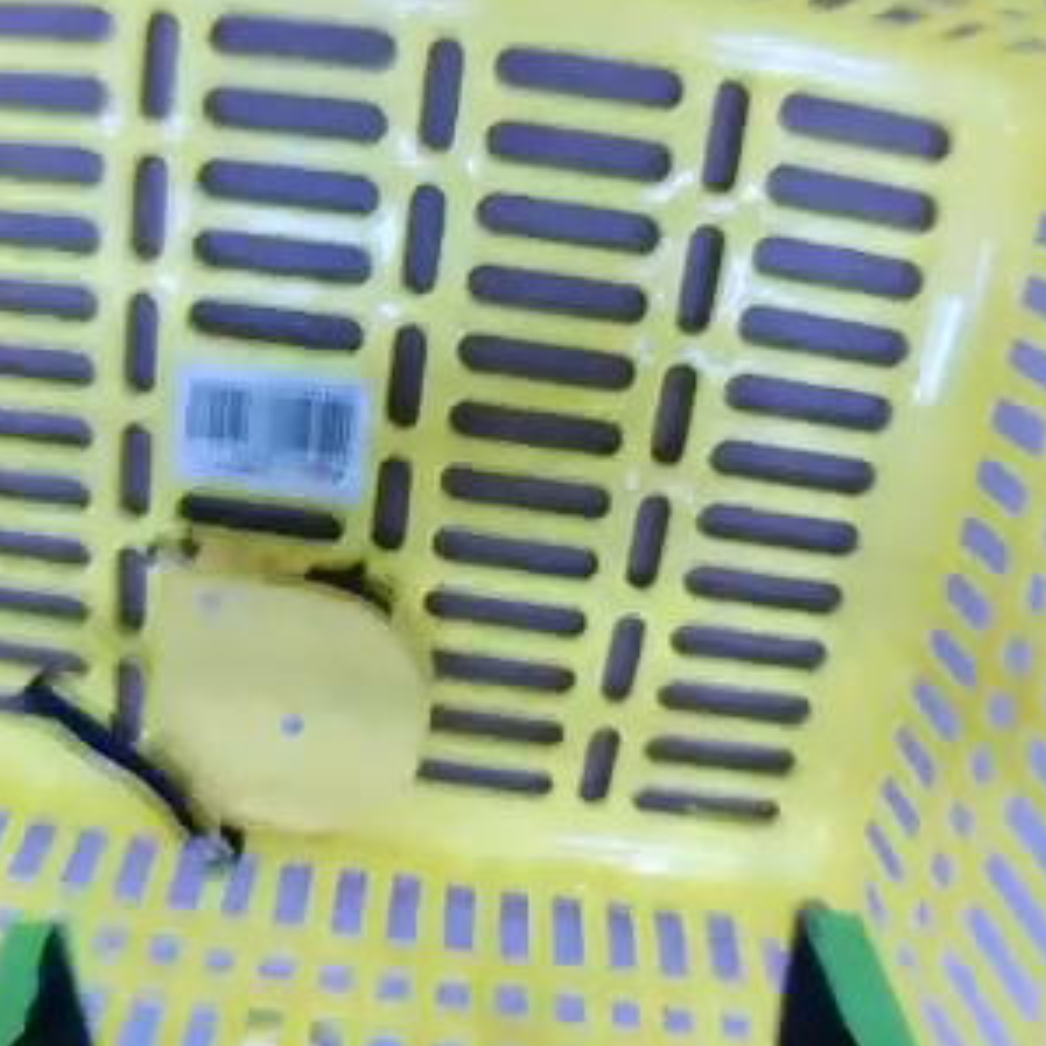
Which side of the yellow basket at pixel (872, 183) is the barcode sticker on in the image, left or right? left
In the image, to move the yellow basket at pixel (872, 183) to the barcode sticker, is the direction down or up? down
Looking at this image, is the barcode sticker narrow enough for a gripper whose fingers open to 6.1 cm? yes
